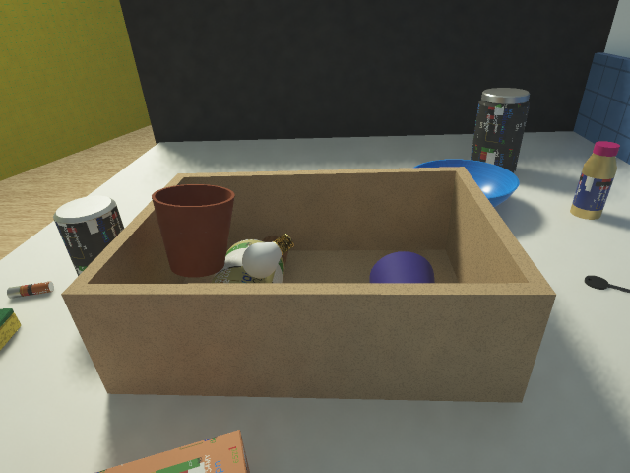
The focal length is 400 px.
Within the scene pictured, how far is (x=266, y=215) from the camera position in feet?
1.813

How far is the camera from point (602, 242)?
56.2cm

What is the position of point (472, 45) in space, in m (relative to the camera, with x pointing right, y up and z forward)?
(0.366, 0.441, 0.927)

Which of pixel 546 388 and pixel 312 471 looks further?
pixel 546 388

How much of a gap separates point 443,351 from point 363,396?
0.086 m

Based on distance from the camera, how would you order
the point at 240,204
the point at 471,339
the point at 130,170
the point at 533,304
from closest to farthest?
the point at 533,304, the point at 471,339, the point at 240,204, the point at 130,170

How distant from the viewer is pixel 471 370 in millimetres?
334

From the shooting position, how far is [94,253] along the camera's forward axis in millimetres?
458

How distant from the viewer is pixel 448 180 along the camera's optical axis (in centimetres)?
51.1

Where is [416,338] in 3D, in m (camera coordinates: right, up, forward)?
(0.082, -0.082, 0.320)

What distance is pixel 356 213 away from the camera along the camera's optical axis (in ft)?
1.779

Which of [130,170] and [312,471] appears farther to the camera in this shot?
[130,170]

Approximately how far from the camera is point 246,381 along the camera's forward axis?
0.360 meters

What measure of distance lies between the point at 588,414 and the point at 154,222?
0.457 m

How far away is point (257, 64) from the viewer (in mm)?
984

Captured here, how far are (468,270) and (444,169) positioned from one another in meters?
0.133

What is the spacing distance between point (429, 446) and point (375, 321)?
11.1 centimetres
